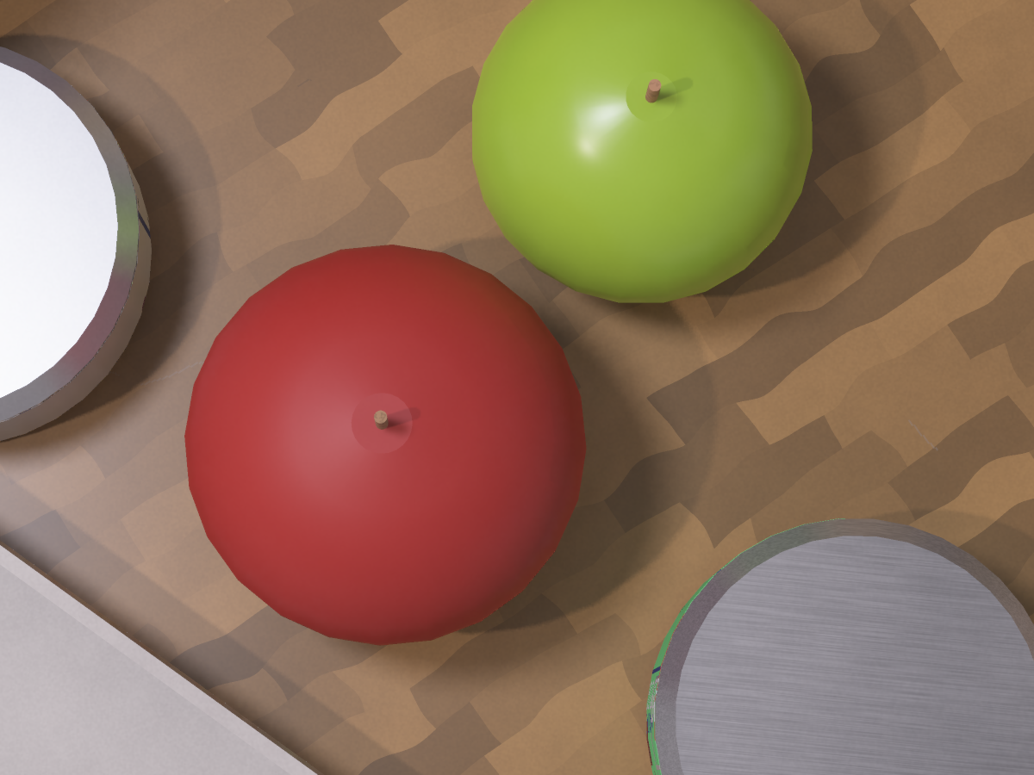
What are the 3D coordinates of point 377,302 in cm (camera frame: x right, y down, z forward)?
(-2.8, -1.7, 58.5)

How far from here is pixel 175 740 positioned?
0.640m

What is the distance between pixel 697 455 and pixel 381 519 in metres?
0.102

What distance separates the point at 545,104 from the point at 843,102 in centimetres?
9.4

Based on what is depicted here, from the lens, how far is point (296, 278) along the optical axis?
598 millimetres

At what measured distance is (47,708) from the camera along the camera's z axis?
0.640 m

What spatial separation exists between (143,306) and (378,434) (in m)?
0.097

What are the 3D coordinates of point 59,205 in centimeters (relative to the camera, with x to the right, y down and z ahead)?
(-9.7, -3.8, 62.2)

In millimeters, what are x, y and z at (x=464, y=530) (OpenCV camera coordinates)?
(-10, 28, 580)

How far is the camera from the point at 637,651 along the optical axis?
0.647 metres

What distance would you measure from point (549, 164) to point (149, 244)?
100 millimetres

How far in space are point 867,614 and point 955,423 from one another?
62 mm

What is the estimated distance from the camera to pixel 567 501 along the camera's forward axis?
60.0 cm

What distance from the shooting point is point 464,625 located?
60.5cm

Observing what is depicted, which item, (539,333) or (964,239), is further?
(964,239)

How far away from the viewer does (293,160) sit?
2.166 feet

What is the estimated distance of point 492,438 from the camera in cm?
58.1

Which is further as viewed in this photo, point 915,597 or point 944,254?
point 944,254

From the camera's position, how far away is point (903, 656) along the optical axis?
61.3 centimetres

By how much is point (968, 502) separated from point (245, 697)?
0.165 metres
